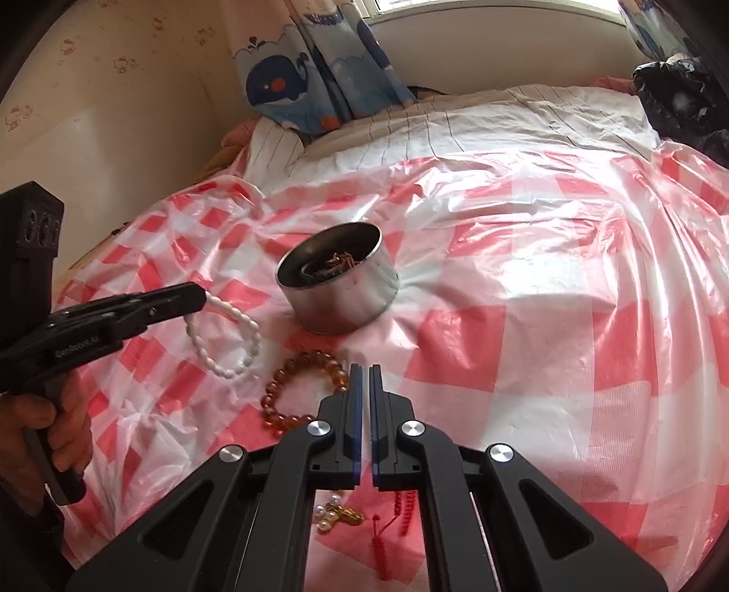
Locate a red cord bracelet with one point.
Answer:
[403,509]

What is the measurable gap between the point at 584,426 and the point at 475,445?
55 mm

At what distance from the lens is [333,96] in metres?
0.737

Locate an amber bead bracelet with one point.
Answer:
[288,374]

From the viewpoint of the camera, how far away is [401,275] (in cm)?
24.1

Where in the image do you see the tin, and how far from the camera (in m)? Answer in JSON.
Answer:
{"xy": [342, 305], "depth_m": 0.207}

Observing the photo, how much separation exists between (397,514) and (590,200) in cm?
29.8

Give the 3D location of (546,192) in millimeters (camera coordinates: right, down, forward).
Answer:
(188, -118, 231)

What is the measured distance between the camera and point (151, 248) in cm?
38.1

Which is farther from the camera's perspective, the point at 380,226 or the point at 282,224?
the point at 282,224

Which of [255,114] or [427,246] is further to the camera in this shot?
[255,114]

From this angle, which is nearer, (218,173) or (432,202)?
(432,202)

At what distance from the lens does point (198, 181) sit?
2.392 feet

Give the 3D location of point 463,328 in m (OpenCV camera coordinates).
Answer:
(0.060, 0.014, 0.167)

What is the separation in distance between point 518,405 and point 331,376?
0.119 meters

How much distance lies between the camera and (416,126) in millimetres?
605

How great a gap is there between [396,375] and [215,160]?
3.032ft

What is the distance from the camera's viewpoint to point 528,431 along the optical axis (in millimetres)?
108

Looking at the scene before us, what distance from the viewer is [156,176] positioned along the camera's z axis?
740 mm

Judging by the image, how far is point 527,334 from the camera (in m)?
0.142
